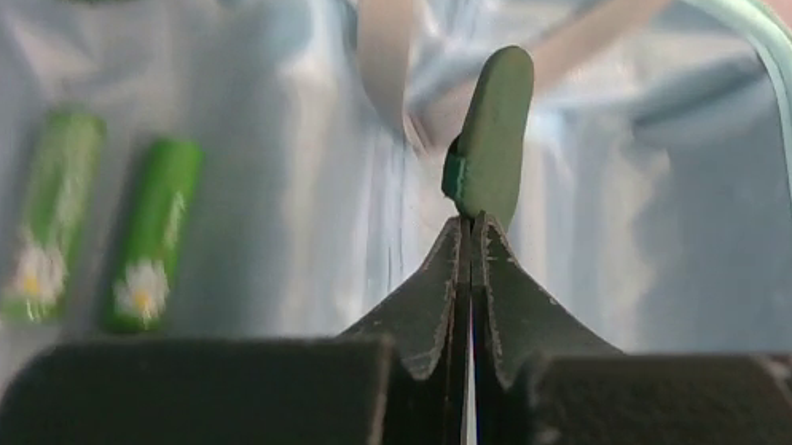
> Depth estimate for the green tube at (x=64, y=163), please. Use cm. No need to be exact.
20
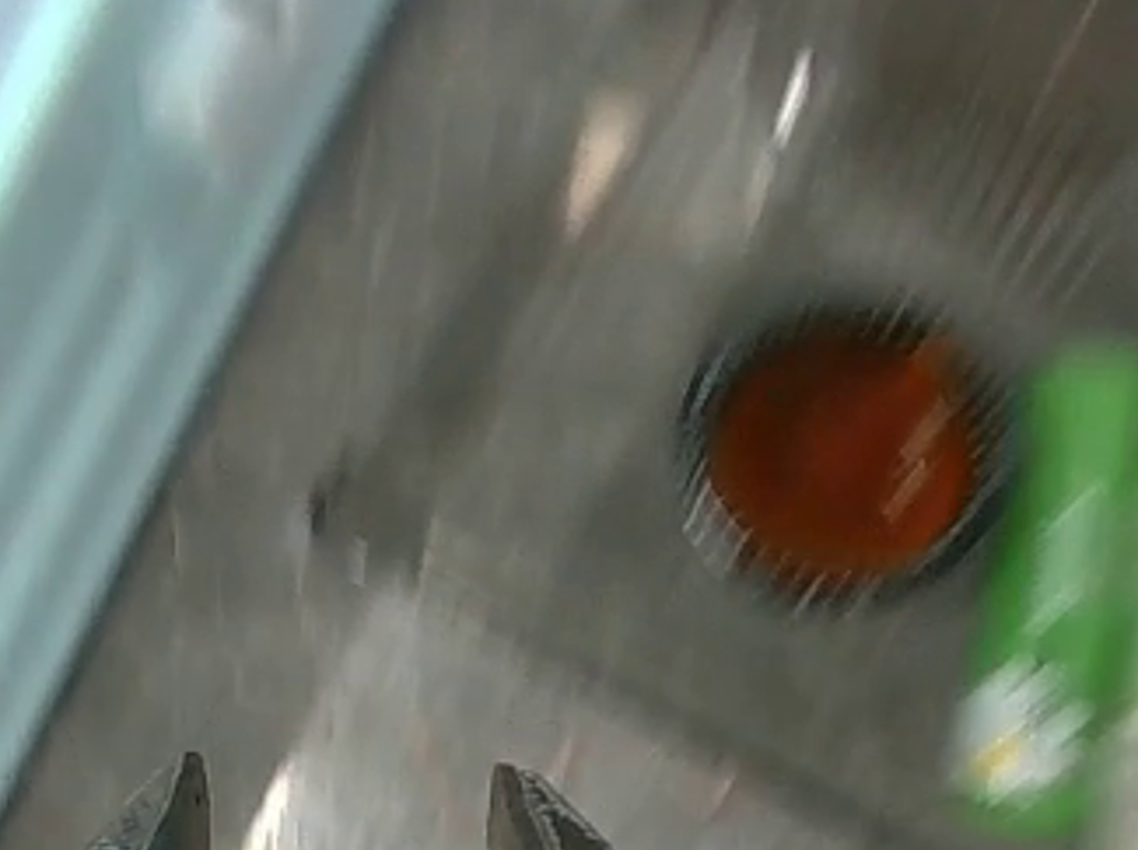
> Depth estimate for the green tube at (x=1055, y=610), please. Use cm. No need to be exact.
19
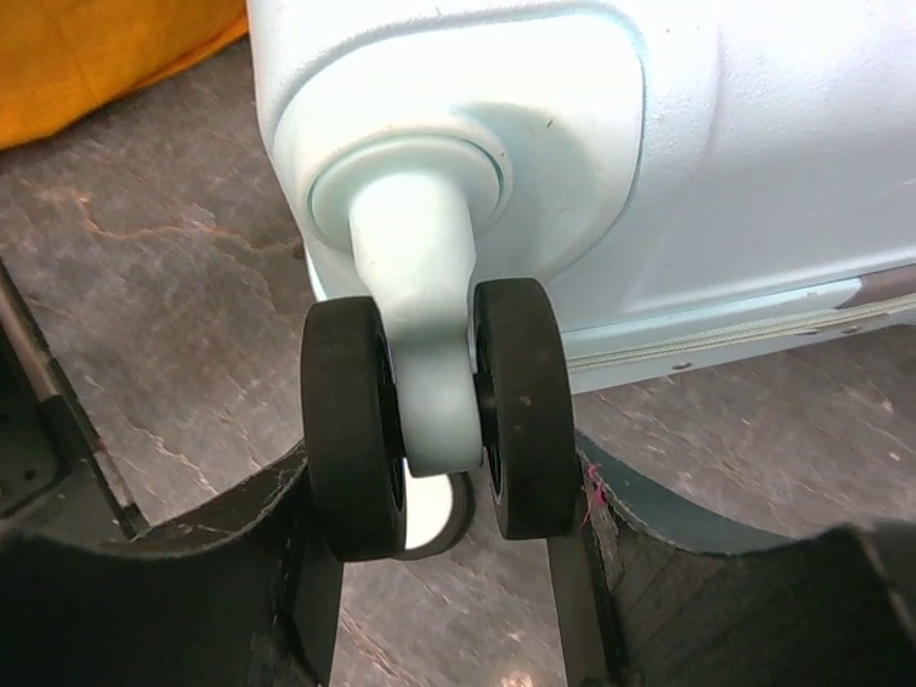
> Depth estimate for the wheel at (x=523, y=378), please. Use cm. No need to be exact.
10
